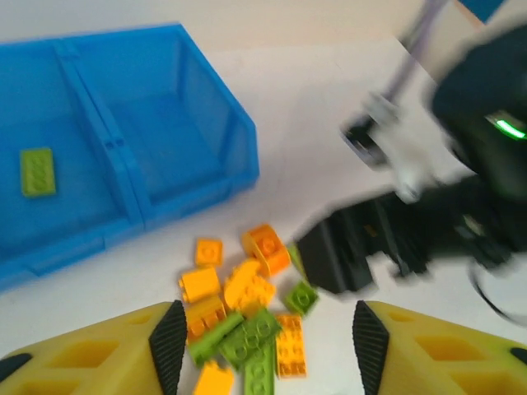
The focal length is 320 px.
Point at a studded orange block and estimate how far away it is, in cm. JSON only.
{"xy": [262, 244], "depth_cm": 38.4}
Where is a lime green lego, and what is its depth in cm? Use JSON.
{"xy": [37, 169], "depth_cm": 38.5}
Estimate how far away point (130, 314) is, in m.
0.08
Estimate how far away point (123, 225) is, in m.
0.34
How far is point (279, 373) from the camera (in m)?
0.34
